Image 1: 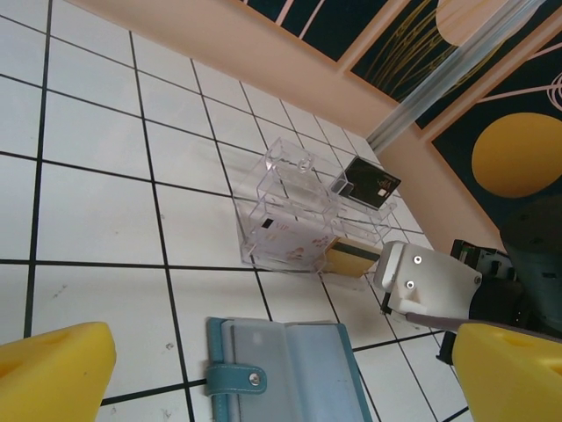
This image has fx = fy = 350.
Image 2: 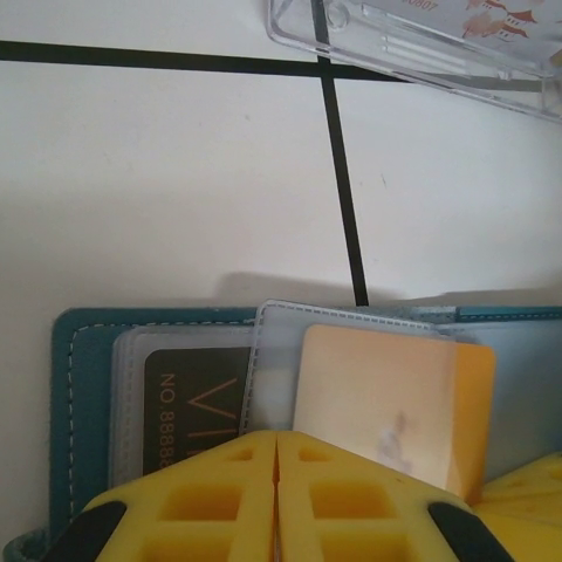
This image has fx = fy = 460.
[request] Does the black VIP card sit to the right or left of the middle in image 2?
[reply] left
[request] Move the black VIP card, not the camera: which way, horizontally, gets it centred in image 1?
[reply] left
